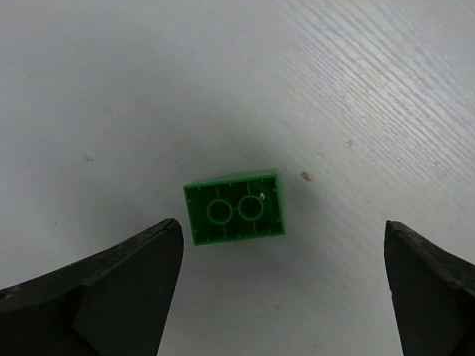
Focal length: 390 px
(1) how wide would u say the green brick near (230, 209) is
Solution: 32mm
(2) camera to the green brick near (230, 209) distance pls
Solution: 199mm
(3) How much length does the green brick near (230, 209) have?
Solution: 47mm
